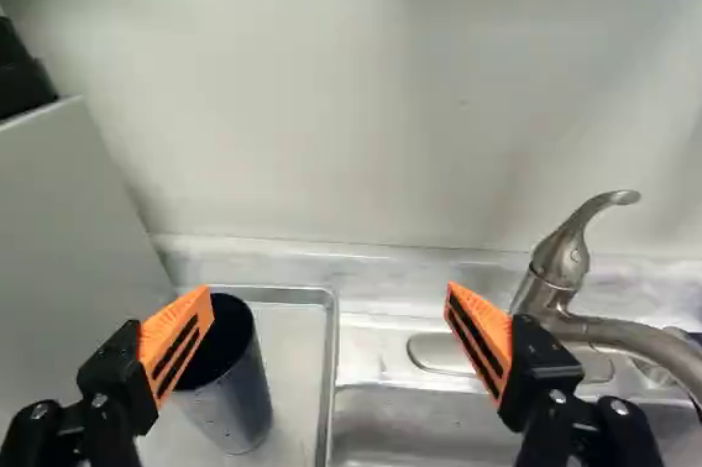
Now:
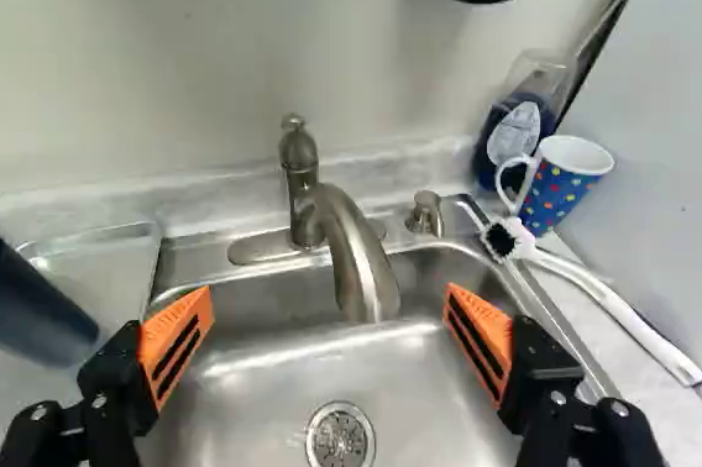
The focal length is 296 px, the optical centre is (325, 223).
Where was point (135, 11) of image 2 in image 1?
[413, 95]
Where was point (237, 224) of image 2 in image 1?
[415, 314]
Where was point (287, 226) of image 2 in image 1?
hidden
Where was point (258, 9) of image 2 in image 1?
[540, 104]
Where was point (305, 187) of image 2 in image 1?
[557, 306]
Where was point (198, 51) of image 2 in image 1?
[454, 137]
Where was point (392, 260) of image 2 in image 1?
hidden
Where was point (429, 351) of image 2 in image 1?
out of view
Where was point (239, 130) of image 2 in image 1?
[453, 216]
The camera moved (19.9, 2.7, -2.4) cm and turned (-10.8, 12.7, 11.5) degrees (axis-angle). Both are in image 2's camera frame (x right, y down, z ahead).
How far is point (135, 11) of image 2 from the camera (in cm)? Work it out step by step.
Same point in image 1: (413, 95)
Lens distortion: small
Corrected for the turn = (413, 95) rotated by (10.8, -12.7, -11.5) degrees = (316, 18)
Shift in x = 316 - 135 = 181 px
Pixels from centre = 316 - 325 = -9 px
Depth = (focal length * move right - pixels from centre * move ahead) / shift = (296 * 19.9 - (-9) * (-2.4)) / 181 = (5890.4 - 21.6) / 181 = 5868.8 / 181 = 32.4 cm
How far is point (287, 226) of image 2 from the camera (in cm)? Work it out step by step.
Same point in image 1: hidden, so can't triangulate
Depth by eye ≈ 51.3 cm
